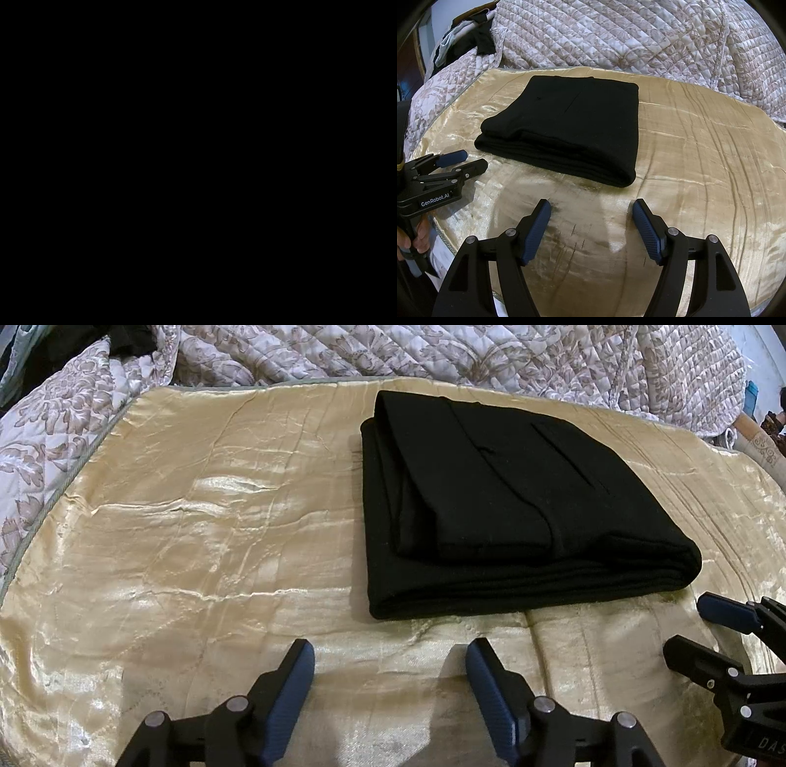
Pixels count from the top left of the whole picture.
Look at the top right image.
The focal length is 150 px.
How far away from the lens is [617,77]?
0.985ft

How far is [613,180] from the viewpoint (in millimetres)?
122

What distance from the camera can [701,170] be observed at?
127mm

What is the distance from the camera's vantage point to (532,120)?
0.469 ft

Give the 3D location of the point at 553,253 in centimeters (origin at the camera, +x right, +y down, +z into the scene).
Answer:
(-2.7, 6.6, 9.4)

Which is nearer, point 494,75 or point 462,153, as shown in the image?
point 462,153

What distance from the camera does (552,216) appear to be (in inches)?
4.45

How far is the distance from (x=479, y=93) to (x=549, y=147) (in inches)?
16.00

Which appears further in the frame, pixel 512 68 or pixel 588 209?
pixel 512 68

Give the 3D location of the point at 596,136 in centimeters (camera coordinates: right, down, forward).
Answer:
(0.5, -2.4, 12.8)

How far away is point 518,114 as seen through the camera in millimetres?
159

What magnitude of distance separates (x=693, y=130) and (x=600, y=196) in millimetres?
163

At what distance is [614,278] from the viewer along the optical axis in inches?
3.13

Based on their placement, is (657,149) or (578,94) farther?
(578,94)

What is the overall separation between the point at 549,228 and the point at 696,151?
0.575ft

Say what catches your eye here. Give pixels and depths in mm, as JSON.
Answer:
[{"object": "pants", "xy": [567, 127], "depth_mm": 136}]

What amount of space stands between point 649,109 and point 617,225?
0.177 meters

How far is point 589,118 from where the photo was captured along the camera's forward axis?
0.487 feet
